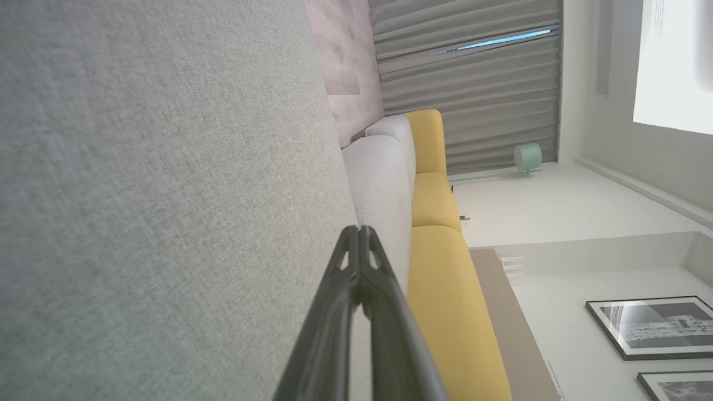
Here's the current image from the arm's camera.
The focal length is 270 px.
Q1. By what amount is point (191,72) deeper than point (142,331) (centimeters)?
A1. About 3.2 cm.

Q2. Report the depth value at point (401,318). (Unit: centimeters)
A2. About 6.4 cm.

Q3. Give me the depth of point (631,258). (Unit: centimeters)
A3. About 175.4 cm.

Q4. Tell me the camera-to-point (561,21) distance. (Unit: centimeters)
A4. About 280.4 cm.

